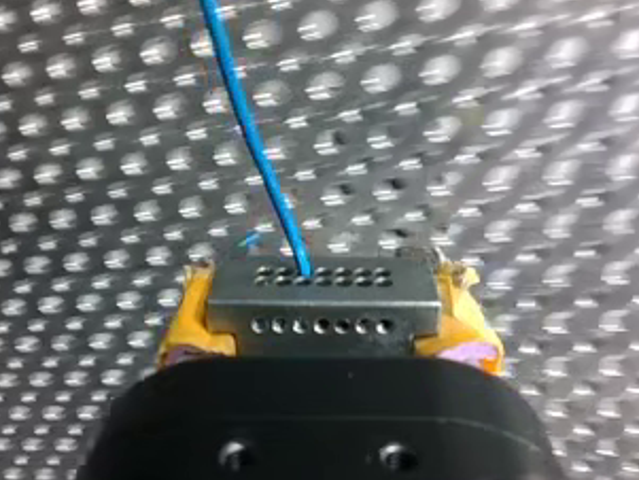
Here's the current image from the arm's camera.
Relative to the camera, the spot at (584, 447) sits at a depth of 10.5 in.
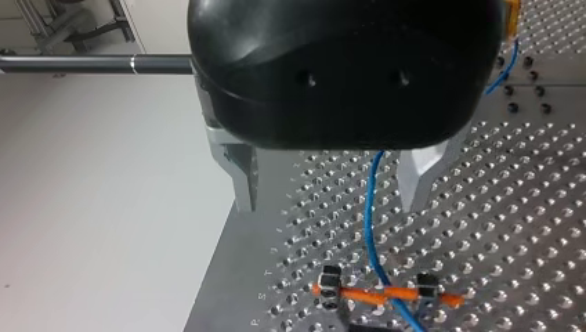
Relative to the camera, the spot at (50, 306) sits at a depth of 47.7 in.
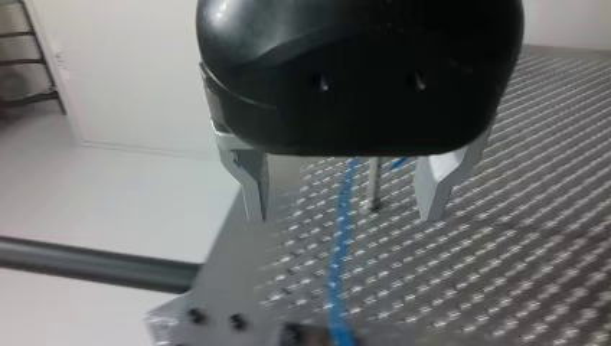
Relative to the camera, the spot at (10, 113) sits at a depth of 77.5 in.
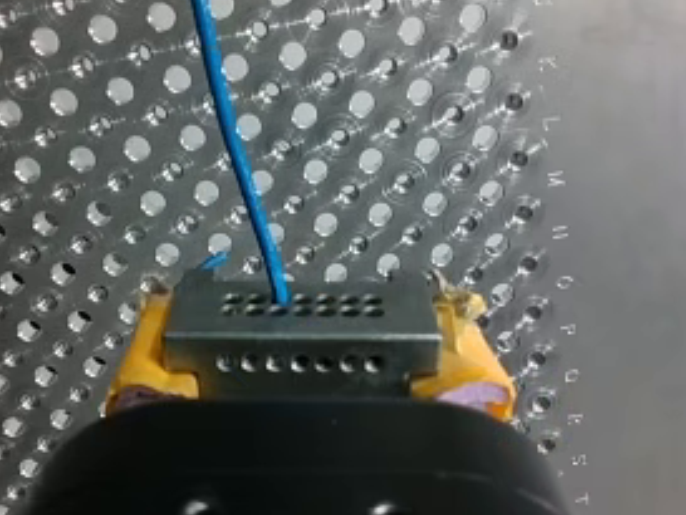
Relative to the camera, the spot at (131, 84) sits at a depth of 10.1 in.
